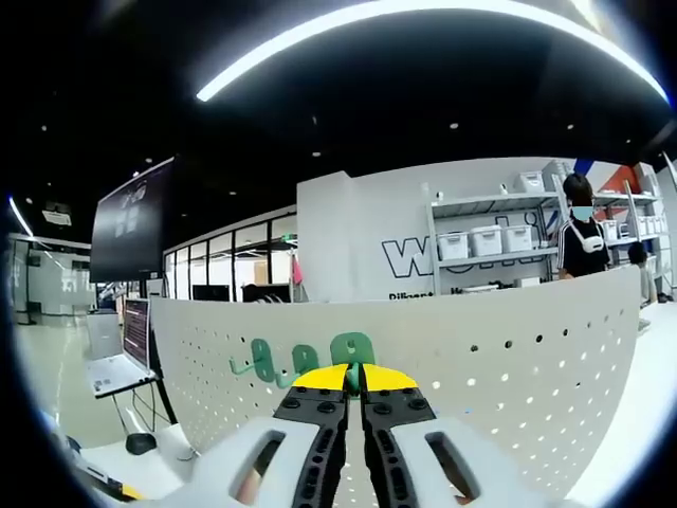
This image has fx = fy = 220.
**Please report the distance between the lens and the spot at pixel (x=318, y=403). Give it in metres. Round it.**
About 0.07 m.

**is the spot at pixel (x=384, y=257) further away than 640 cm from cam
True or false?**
False.

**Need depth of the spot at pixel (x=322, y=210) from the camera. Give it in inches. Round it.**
About 112 in.

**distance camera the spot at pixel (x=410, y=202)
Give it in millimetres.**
About 2597 mm.

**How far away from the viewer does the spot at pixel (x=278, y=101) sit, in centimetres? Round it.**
About 170 cm.

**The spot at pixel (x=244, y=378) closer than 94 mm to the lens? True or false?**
False.

